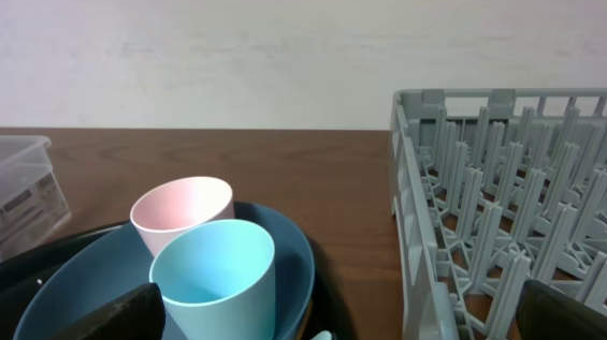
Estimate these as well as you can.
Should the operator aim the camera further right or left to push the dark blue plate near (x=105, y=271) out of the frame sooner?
right
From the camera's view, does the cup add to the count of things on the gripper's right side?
no
